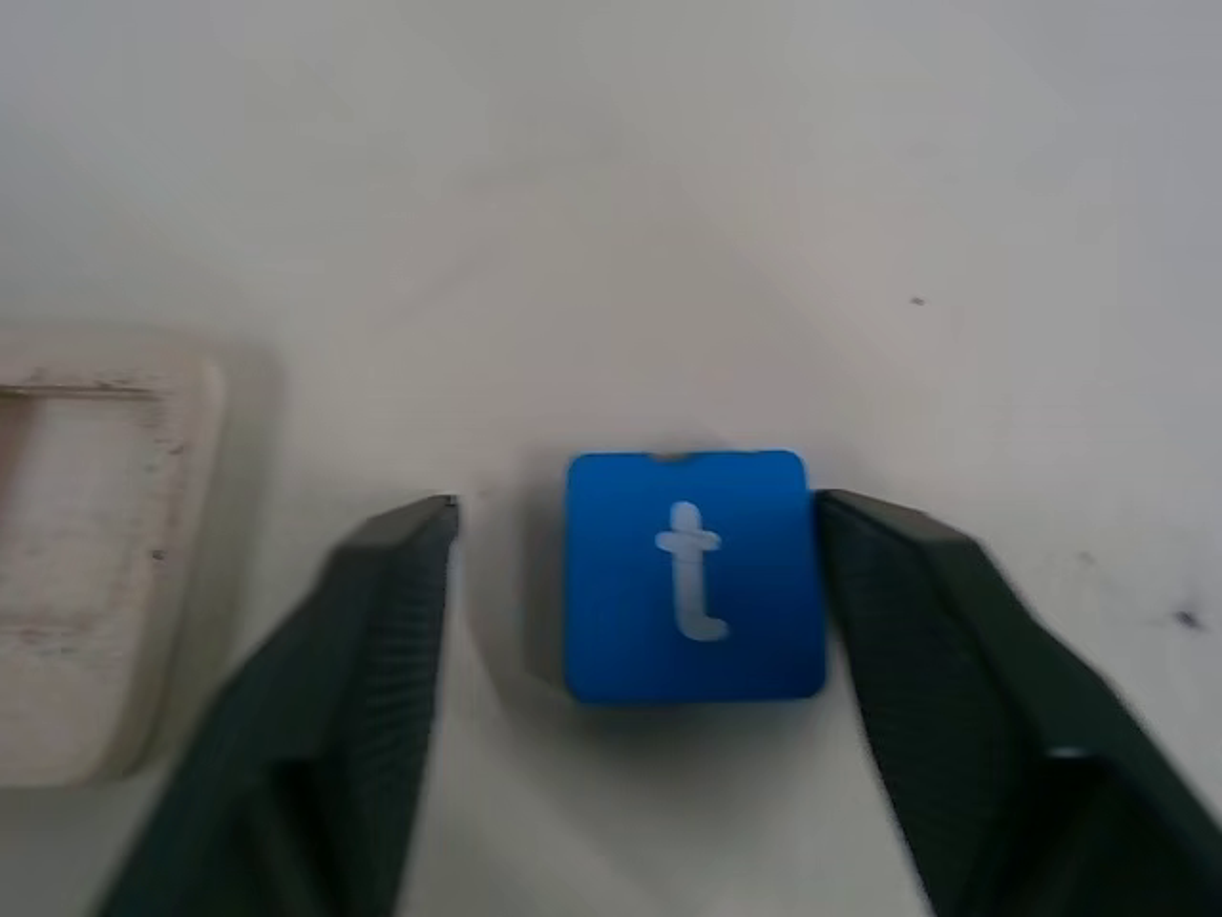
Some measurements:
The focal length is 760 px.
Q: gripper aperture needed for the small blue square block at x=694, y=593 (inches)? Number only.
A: 1.3
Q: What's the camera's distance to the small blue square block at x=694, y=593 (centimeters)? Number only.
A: 10.3
